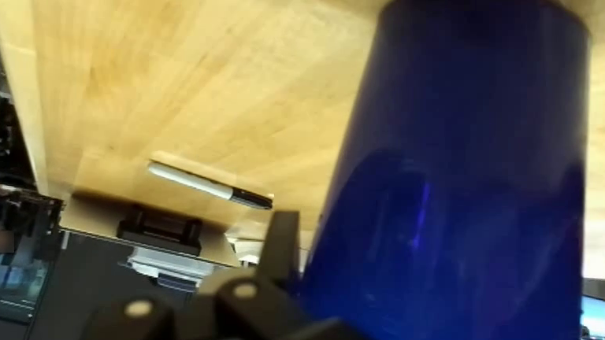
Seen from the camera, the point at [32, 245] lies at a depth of 4531 mm.
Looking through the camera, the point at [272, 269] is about 126 mm away.
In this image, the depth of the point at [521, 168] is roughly 133 mm.
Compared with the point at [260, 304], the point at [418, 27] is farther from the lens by 44 mm.
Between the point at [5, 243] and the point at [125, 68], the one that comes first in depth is the point at [125, 68].
